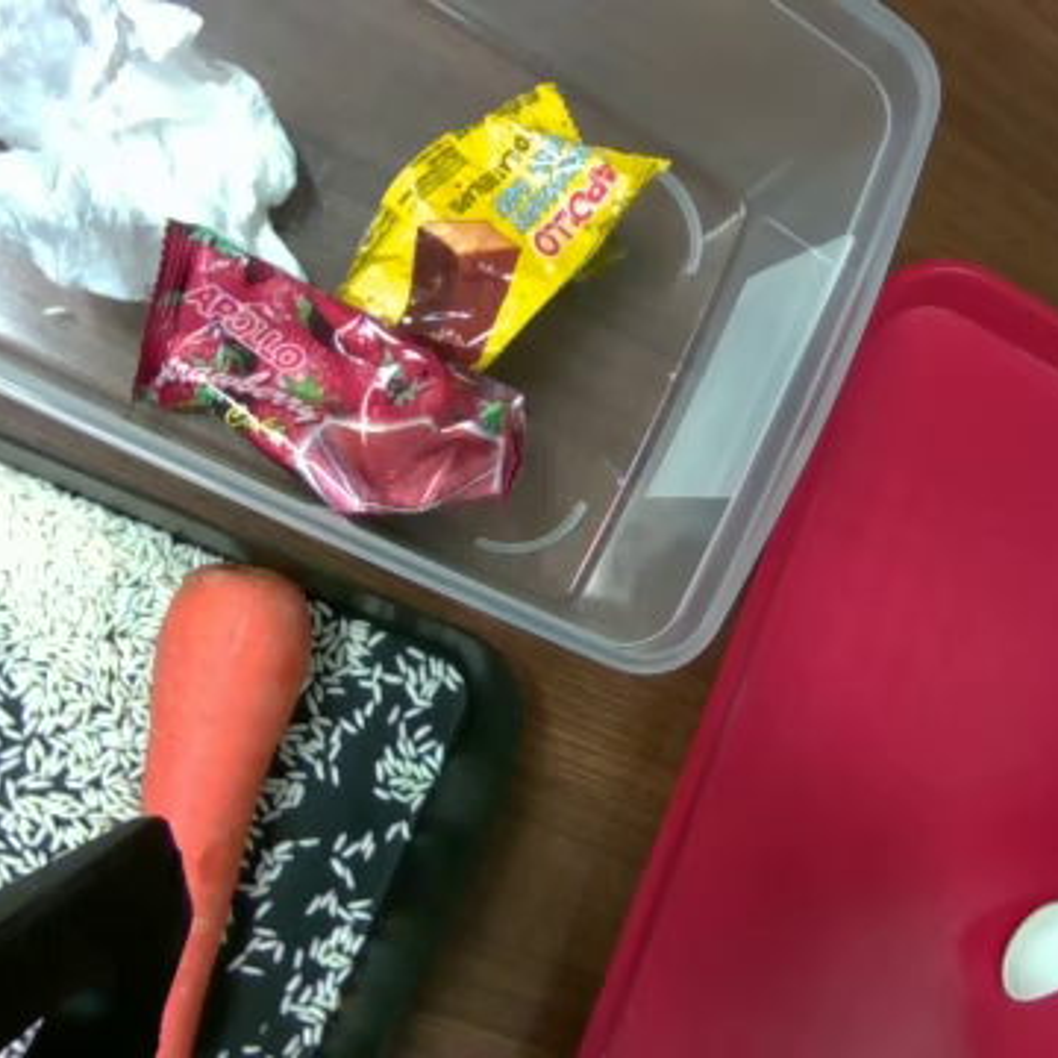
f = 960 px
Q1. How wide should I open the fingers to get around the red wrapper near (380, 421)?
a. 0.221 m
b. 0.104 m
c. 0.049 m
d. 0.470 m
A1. c.

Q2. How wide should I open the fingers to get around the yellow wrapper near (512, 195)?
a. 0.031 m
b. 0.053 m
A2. b.

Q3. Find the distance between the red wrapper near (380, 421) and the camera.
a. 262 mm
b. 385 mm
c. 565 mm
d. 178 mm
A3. a.

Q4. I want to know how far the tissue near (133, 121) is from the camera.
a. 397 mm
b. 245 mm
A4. b.

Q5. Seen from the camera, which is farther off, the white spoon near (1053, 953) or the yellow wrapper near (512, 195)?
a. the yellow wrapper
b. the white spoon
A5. b.

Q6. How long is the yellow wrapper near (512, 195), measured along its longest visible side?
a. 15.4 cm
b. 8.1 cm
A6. b.

